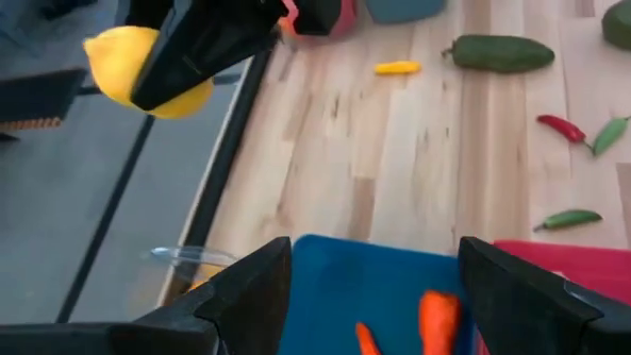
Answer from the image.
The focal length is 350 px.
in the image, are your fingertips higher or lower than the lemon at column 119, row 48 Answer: In the image, the fingertips appear lower than the lemon at column 119, row 48.
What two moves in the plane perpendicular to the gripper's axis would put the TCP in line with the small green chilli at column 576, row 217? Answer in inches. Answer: Move 9.1 in to the right and 3.5 in down.
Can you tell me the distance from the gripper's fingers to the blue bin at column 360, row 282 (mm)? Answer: roughly 293 mm
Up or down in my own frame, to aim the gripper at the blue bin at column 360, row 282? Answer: In the gripper's own frame, pointing straight at the blue bin at column 360, row 282 requires the gripper to move down.
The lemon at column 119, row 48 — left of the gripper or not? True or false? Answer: True
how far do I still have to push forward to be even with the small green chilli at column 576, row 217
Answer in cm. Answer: 23.1 cm forward.
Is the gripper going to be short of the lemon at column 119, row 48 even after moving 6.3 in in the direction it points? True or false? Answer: False
